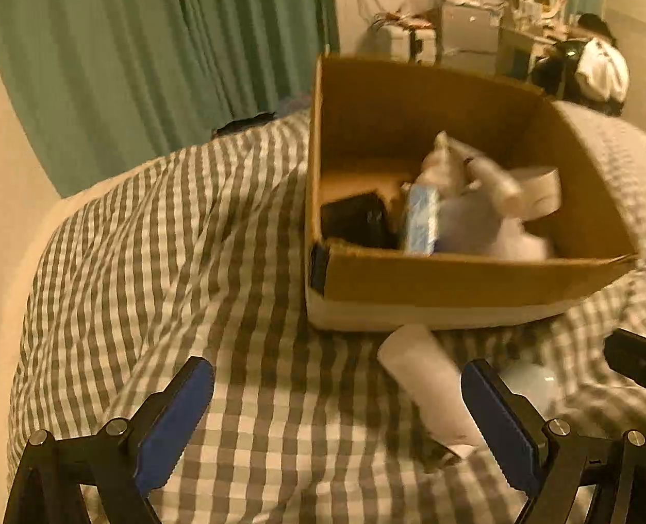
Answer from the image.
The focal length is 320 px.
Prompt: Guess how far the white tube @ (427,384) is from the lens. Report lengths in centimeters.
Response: about 16.6 cm

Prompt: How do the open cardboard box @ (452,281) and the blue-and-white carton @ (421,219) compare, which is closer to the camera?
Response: the open cardboard box

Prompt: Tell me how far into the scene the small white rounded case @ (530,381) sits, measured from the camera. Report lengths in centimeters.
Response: about 18.4 cm

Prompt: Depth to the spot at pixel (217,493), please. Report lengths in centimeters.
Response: about 14.4 cm

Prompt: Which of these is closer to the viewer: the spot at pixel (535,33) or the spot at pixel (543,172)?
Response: the spot at pixel (543,172)

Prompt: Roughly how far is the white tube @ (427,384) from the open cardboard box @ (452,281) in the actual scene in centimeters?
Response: about 6.6 cm

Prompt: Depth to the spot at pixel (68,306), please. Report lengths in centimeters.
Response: about 27.2 cm

